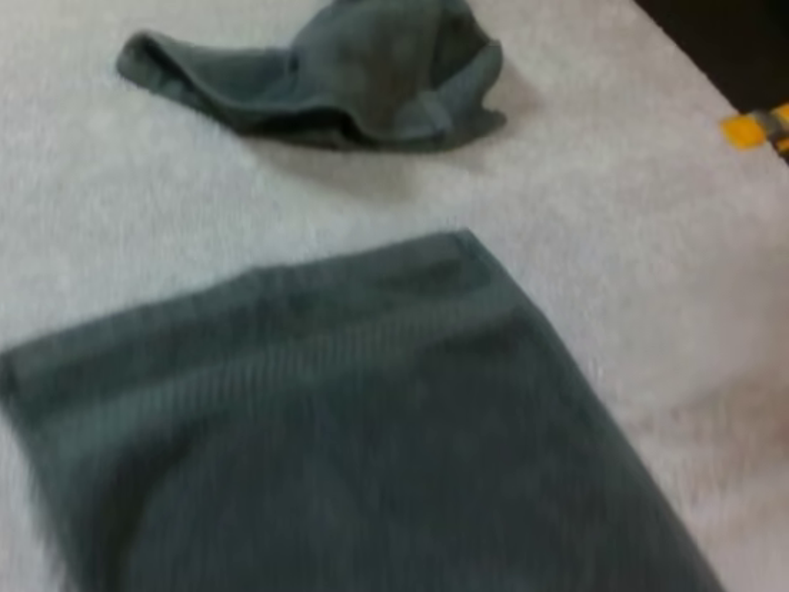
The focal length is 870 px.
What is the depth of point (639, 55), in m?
0.536
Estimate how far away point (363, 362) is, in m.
0.360
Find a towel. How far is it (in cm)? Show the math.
Position in the image: (380, 75)
Edges: (122, 75), (498, 75)
Size in pixels = 498 - 122 = 376 px
Actual size ≈ 19.3 cm
Depth = focal length * actual size / size in pixels = 870 * 19.3 / 376 = 44.7 cm
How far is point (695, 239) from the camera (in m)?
0.464
